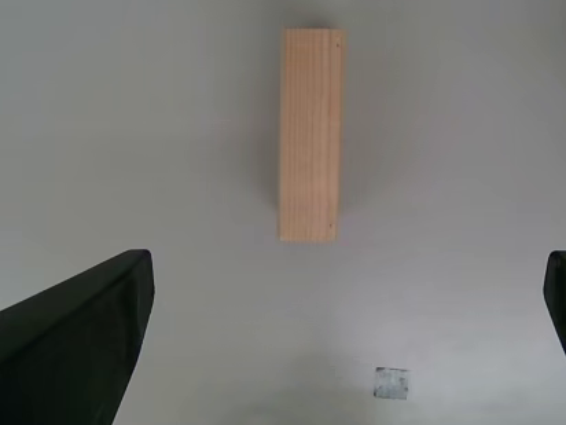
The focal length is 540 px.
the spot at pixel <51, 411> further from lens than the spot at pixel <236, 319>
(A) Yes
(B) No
B
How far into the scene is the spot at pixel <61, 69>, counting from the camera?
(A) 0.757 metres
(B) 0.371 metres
B
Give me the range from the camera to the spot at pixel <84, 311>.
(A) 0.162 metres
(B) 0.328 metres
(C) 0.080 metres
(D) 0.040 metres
C
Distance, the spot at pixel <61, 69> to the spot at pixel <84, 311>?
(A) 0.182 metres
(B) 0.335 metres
B
